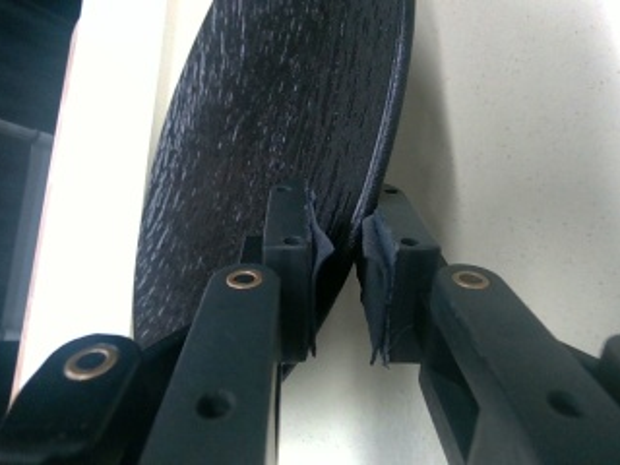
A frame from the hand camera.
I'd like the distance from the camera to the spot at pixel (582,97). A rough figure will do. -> 12 centimetres
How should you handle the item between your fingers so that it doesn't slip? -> Close the fingers firmly on its thin edge and keep it steady while moving slowly.
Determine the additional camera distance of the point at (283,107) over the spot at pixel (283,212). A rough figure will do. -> 8 centimetres
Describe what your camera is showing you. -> A dark gripper with fabric-padded fingertips is positioned around the edge of a thin, curved black object with a streaky textured surface, above a pale speckled surface.
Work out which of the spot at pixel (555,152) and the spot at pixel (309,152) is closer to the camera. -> The spot at pixel (555,152)
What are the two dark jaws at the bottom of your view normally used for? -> Gripping and holding objects
